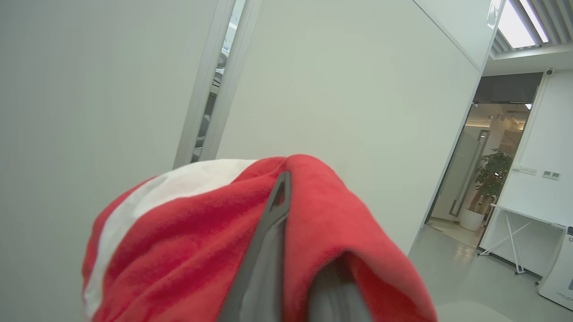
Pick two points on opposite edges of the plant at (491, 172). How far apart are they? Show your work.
True size ≈ 111.2 cm
Edges: (478, 212), (500, 149)
Apparent size = √((500 - 478)² + (212 - 149)²) = 67 px
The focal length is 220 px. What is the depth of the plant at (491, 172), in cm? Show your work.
Distance from the camera = focal length × true size / apparent size = 220 × 111.2 / 67 = 365.1 cm
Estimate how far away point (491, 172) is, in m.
3.580
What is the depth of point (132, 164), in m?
0.440
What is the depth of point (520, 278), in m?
2.122
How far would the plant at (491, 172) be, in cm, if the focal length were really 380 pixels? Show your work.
Distance from the camera = focal length × true size / apparent size = 380 × 111.2 / 67 = 630.7 cm
